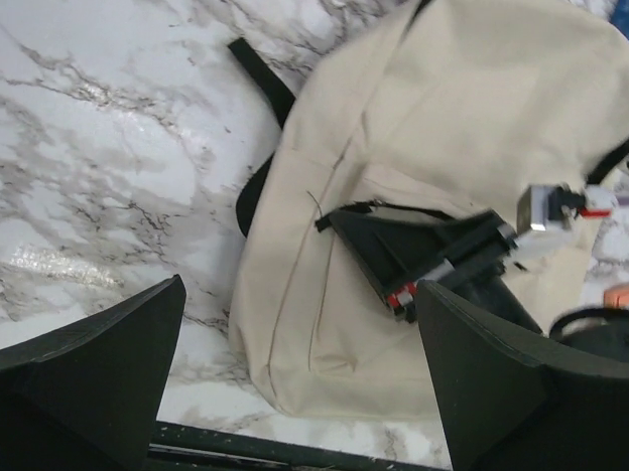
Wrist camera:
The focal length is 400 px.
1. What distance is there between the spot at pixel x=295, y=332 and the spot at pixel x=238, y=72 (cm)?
20.8 centimetres
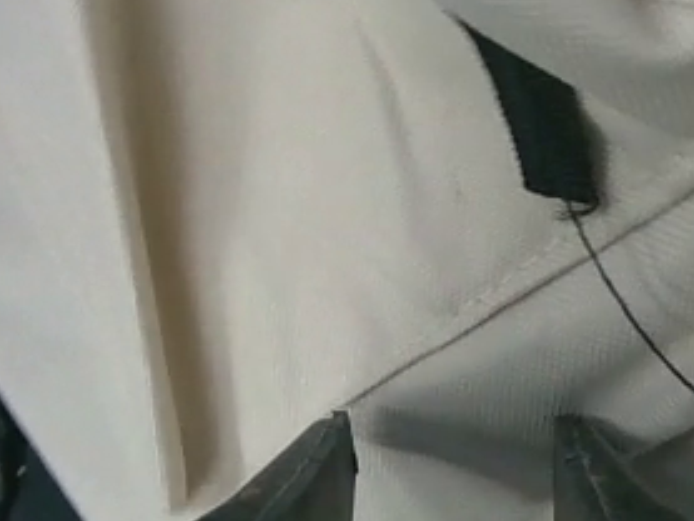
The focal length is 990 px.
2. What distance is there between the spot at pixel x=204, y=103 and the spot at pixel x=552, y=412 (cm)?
8.4 centimetres
